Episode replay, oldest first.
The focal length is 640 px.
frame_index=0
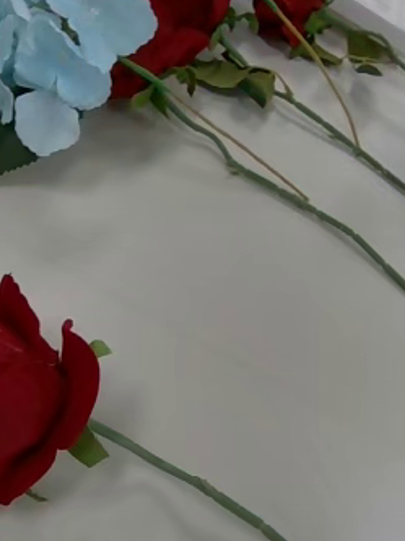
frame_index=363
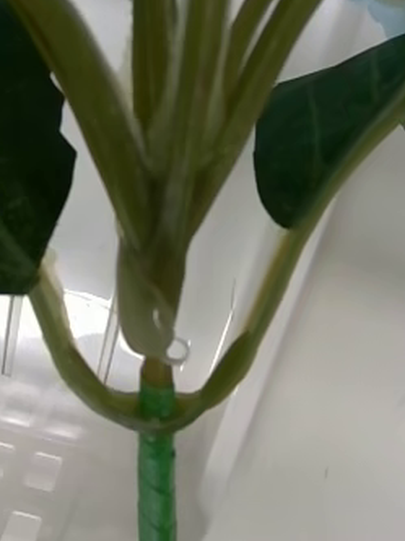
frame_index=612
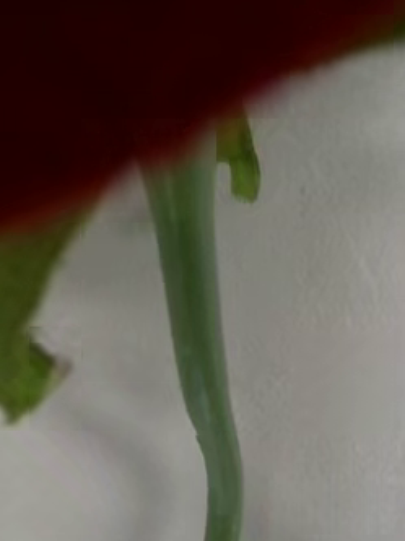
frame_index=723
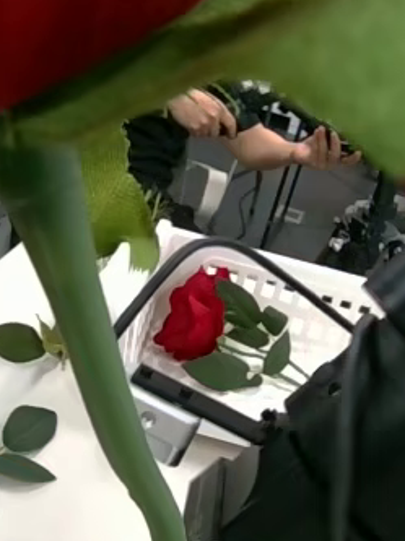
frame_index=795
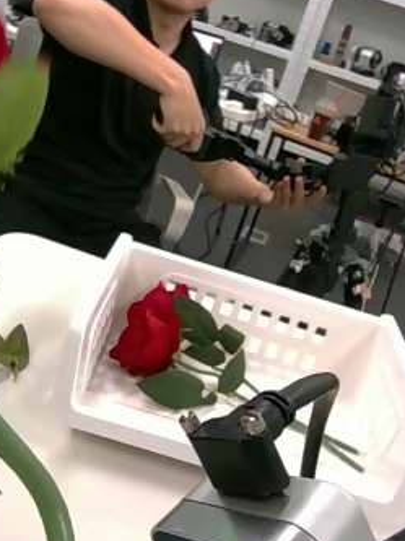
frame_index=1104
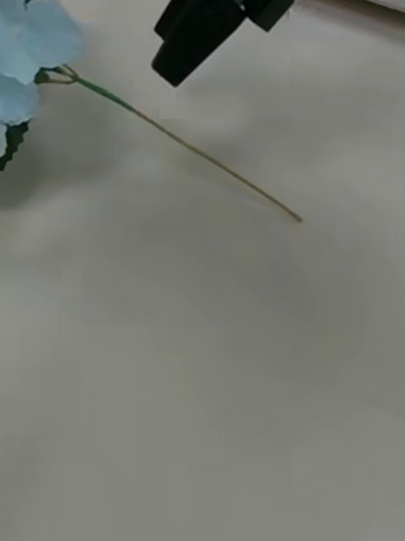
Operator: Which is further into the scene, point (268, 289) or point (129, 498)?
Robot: Point (268, 289).
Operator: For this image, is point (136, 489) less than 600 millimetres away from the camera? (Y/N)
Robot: Y.
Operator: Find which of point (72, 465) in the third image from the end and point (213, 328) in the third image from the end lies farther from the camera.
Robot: Point (213, 328) in the third image from the end.
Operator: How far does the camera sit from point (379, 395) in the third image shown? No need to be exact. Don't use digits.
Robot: Ninety-four millimetres.
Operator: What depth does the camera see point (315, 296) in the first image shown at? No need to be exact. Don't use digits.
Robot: Four hundred forty-three millimetres.
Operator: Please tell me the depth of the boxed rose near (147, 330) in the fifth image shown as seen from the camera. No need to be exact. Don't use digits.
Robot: Six hundred ninety-six millimetres.
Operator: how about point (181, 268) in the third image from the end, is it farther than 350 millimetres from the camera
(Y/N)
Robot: Y.
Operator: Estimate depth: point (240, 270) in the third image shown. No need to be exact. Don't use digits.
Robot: Eighty-seven millimetres.
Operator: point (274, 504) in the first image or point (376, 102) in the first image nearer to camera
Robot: Point (274, 504) in the first image.
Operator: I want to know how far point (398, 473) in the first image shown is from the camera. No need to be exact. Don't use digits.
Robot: Three hundred seventy-eight millimetres.
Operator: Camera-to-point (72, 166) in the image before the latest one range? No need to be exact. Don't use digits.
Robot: One thousand three hundred three millimetres.
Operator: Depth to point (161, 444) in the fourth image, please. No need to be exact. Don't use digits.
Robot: Two hundred sixty-two millimetres.
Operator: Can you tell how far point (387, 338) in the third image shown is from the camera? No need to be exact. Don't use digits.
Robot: Ninety-two millimetres.
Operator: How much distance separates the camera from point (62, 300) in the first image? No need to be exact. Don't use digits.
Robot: Three hundred forty-nine millimetres.
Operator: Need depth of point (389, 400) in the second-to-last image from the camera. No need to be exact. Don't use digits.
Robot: Seven hundred two millimetres.
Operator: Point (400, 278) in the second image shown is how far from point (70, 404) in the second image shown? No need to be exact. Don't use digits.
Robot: One hundred seventy-two millimetres.
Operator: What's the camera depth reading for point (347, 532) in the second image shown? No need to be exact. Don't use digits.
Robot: Three hundred fifty-seven millimetres.
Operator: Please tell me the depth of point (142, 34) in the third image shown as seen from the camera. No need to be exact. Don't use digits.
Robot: Eighty millimetres.
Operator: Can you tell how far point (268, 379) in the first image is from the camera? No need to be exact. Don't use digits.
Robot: Three hundred eighty millimetres.
